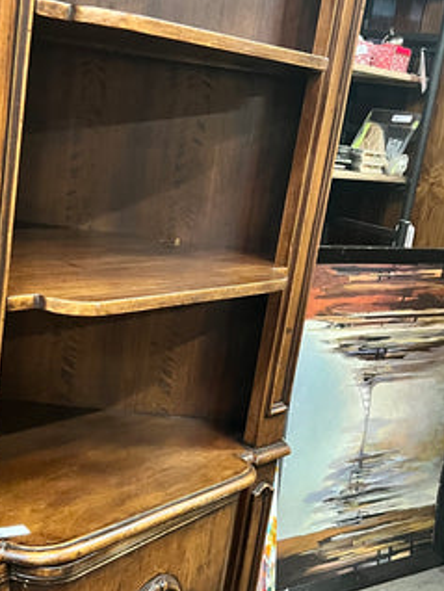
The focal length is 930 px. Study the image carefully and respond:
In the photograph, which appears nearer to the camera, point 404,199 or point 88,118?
point 88,118

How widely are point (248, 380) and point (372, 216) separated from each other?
5.99ft

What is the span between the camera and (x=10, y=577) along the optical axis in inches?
50.6

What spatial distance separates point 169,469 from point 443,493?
1.90 meters

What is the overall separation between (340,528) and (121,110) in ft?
5.63

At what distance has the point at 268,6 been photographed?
1778 mm

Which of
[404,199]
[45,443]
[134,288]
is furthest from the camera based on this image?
[404,199]

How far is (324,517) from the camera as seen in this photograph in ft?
9.46

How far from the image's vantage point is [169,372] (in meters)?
1.89

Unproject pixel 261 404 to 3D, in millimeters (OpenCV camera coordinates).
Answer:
(74, 211, 1797)

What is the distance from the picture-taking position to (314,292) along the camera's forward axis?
2.75 metres

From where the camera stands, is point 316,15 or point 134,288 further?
point 316,15

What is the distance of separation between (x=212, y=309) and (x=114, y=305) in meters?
0.60

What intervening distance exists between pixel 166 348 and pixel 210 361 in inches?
3.9

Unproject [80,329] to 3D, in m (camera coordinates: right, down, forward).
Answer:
(-0.28, 0.07, 1.79)

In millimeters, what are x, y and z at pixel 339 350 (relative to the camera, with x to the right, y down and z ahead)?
(351, 168, 2834)

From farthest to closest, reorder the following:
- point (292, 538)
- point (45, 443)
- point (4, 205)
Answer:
1. point (292, 538)
2. point (45, 443)
3. point (4, 205)

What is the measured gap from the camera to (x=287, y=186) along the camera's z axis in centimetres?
181

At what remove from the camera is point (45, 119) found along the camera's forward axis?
1.68 meters

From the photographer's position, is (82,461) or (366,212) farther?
(366,212)

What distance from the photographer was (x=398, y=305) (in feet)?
9.78

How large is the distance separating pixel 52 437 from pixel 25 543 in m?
0.40

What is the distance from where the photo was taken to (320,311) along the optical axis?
2.77 metres
